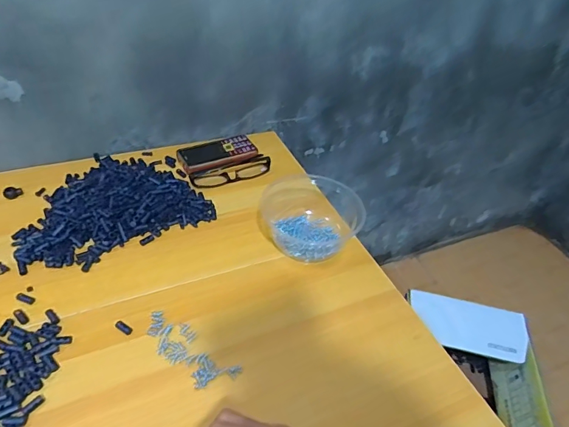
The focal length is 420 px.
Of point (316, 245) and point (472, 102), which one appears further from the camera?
point (472, 102)

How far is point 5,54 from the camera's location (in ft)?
1.821

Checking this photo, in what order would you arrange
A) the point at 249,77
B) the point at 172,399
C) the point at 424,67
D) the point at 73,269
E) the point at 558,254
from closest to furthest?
the point at 172,399 < the point at 73,269 < the point at 249,77 < the point at 424,67 < the point at 558,254

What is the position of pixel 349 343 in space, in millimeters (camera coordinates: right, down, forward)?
(74, 148, 474)

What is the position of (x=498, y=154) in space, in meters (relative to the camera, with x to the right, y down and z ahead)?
(0.660, -0.182, 1.279)

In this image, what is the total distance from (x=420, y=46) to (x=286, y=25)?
315 mm

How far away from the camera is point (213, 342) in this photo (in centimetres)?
44.9

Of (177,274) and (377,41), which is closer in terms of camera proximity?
(177,274)

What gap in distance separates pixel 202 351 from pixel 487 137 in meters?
1.073

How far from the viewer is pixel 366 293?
522 mm

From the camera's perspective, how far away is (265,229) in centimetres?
58.7

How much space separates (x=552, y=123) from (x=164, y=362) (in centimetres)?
128.4

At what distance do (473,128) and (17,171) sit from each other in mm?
1001

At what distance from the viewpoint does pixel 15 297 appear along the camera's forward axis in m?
0.469

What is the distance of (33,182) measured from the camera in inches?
24.39

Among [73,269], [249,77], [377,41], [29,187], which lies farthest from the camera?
[377,41]

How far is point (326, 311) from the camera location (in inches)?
20.00

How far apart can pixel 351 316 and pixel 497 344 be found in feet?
1.759

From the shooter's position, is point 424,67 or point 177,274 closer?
point 177,274

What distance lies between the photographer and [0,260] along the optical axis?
50.6 centimetres

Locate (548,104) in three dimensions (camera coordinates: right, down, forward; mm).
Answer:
(761, -312, 1193)

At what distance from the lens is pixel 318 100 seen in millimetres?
812

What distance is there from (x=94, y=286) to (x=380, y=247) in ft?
2.854
